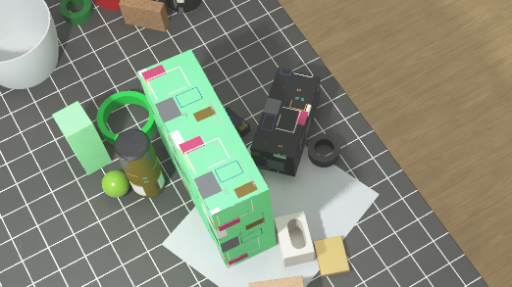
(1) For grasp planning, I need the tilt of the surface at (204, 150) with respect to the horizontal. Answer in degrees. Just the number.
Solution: 0
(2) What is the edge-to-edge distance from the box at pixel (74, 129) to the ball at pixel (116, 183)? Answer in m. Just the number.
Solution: 0.030
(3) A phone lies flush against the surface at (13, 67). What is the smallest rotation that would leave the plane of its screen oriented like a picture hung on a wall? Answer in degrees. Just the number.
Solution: 3
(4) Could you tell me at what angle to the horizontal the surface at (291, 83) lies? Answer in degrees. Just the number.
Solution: 0
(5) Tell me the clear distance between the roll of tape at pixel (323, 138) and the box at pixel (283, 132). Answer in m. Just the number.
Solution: 0.007
